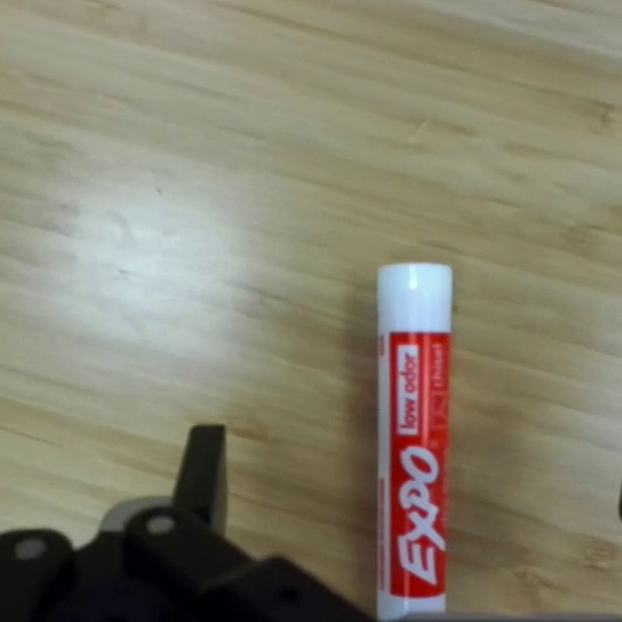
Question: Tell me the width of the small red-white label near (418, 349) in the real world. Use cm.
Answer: 1.4 centimeters

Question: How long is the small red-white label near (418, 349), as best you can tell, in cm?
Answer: 6.4 centimeters

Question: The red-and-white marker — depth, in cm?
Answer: 17.3 centimeters

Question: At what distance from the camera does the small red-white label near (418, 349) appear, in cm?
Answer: 17.3 centimeters

